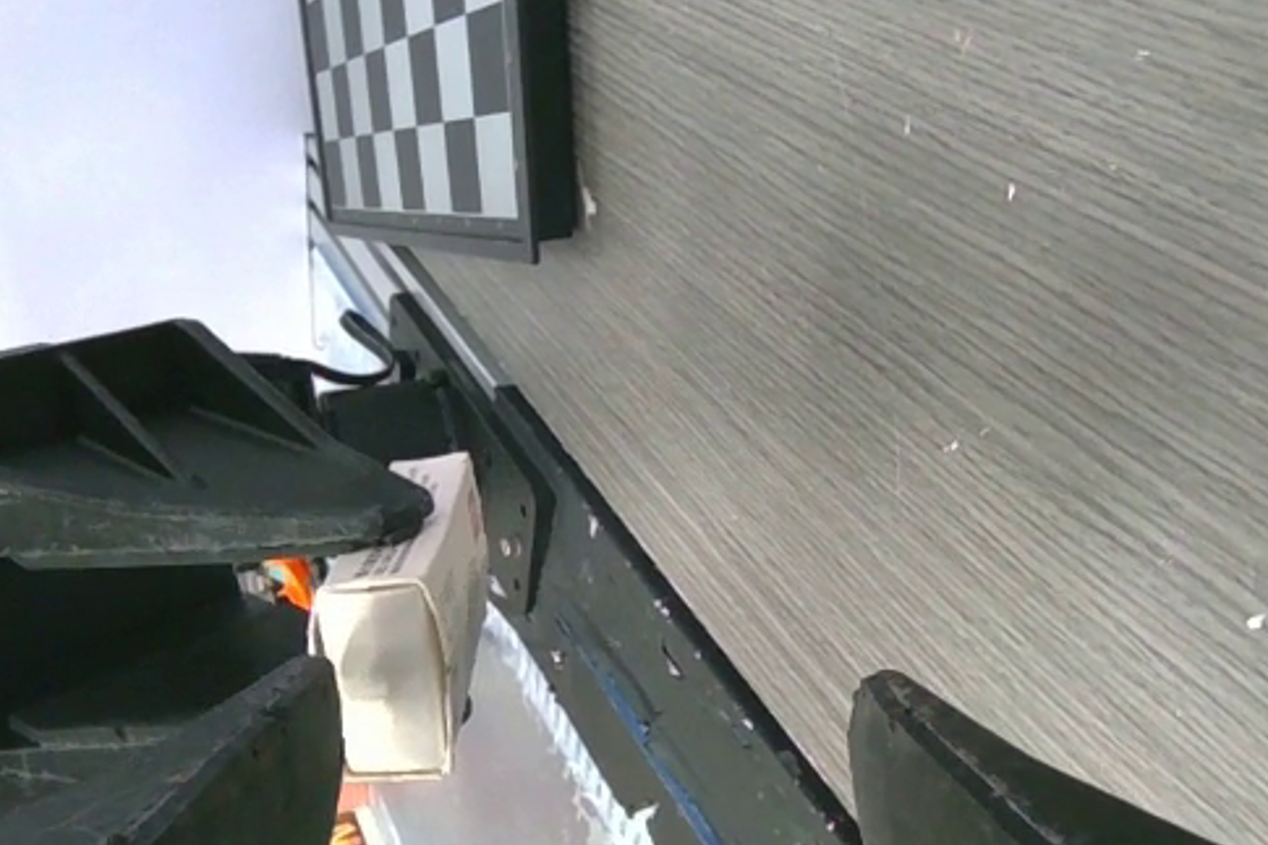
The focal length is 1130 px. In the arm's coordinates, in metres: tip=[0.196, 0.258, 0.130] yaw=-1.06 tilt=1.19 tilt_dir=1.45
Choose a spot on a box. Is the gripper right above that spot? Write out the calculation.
Box: pixel (396, 623)
Going straight down, the gripper lands at: (1200, 560)
Error right in the picture: about -0.015 m
Error up in the picture: about 0.007 m (measured parallel to the ground, though from here the point appears below the landing spot)
Picture right, in the arm's axes = (cos(yaw), sin(yaw)) = (cos(-1.06), sin(-1.06)) = (0.489, -0.872)
Picture up, in the arm's axes = (-sin(yaw), cos(yaw)) = (0.872, 0.489)
Move = error right * picture right + error up * picture up = -0.015 * (0.489, -0.872) + 0.007 * (0.872, 0.489) = (-0.001, 0.017) m
Goal = tip + move = (0.196, 0.258) + (-0.001, 0.017) = (0.195, 0.275) m
Length of the move = sqrt((-0.001)^2 + 0.017^2) = 0.017 m
Lined up (within 0.02 m)? 0.017 < 0.02, so yes
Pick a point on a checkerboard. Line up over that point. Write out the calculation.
Checkerboard: pixel (419, 74)
Going straight down, the gripper lands at: (1200, 560)
Error right in the picture: about -0.355 m
Error up in the picture: about 0.112 m
Picture right, in the arm's axes = (cos(yaw), sin(yaw)) = (cos(-1.06), sin(-1.06)) = (0.489, -0.872)
Picture up, in the arm's axes = (-sin(yaw), cos(yaw)) = (0.872, 0.489)
Move = error right * picture right + error up * picture up = -0.355 * (0.489, -0.872) + 0.112 * (0.872, 0.489) = (-0.076, 0.364) m
Goal = tip + move = (0.196, 0.258) + (-0.076, 0.364) = (0.120, 0.622) m
Length of the move = sqrt((-0.076)^2 + 0.364^2) = 0.372 m
Lined up to begin with (within 0.02 m)? 0.372 >= 0.02, so no
